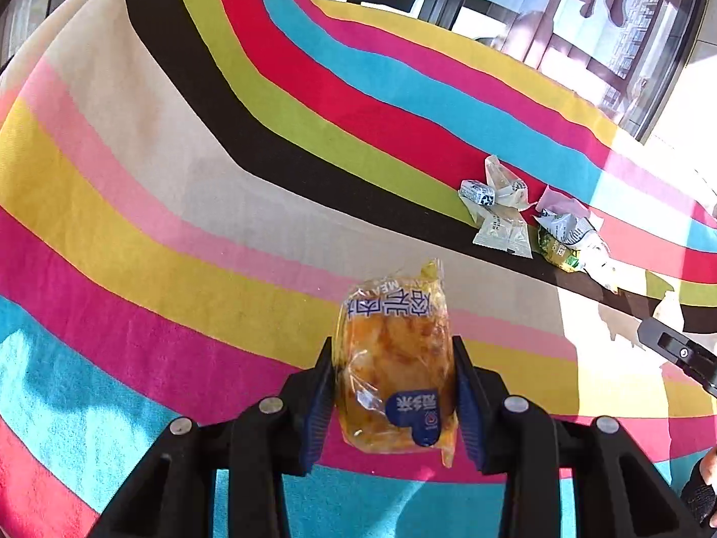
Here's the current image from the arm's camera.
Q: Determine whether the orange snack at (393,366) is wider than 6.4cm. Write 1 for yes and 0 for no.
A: 0
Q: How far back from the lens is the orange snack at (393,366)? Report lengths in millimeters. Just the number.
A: 88
